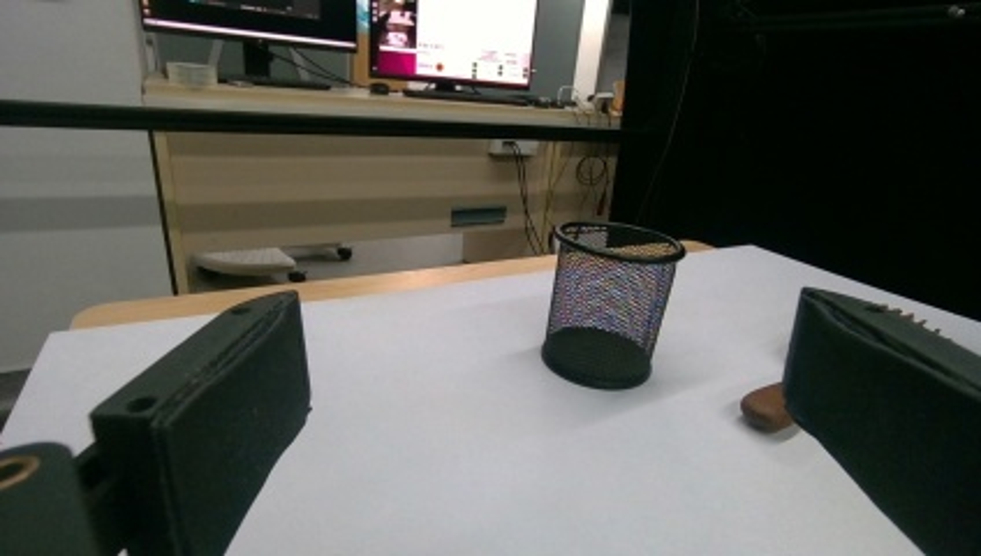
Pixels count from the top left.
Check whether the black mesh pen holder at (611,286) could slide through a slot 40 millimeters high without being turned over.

No

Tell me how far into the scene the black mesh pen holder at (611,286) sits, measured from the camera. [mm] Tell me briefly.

Around 324 millimeters.

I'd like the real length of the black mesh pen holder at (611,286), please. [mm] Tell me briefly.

123 millimeters end to end.

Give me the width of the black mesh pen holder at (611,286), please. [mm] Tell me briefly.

75 millimeters or so.

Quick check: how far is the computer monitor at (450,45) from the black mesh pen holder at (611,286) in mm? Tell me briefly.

About 1584 millimeters apart.

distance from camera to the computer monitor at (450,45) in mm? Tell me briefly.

1683 millimeters.

